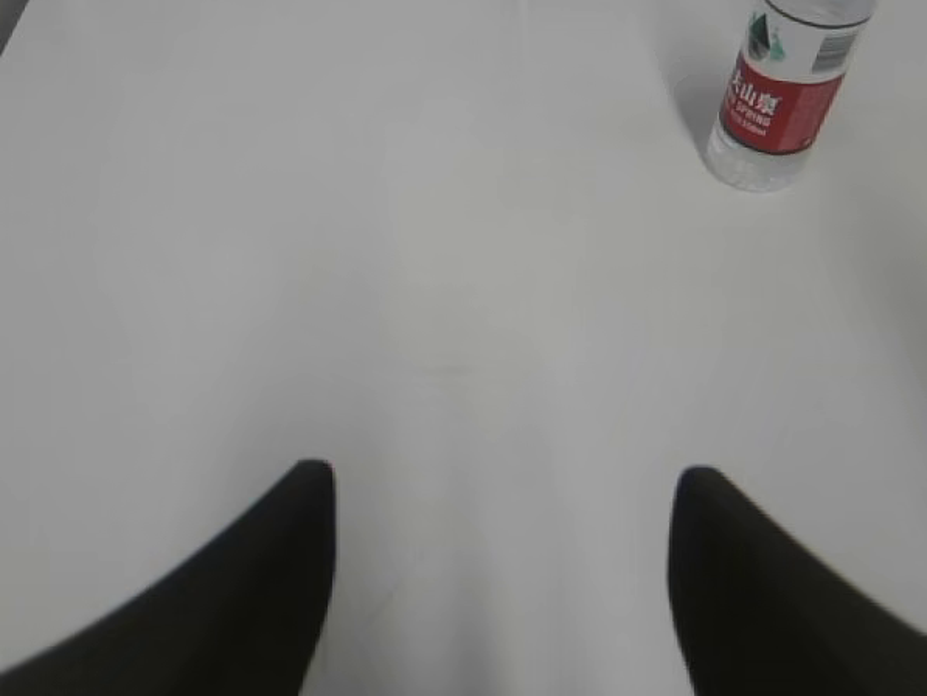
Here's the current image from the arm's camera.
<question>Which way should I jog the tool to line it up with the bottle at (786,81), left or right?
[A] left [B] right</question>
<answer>[B]</answer>
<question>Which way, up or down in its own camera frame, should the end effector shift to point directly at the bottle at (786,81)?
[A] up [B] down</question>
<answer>[A]</answer>
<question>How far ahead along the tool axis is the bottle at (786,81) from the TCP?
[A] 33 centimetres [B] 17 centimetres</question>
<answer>[A]</answer>
